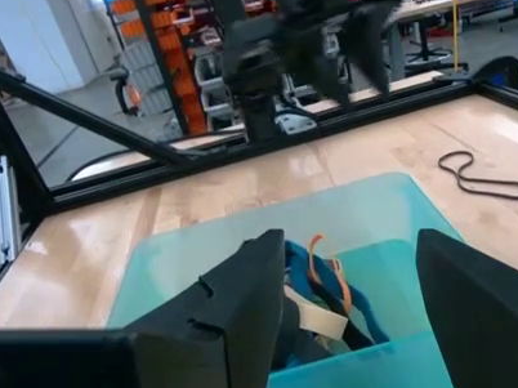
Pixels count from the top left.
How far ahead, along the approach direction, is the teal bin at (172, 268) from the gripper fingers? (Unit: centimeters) Looks like 21.9 cm.
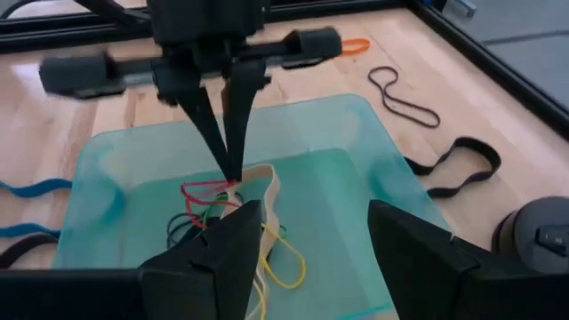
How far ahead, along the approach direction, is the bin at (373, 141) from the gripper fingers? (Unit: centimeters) Looks like 16.2 cm.
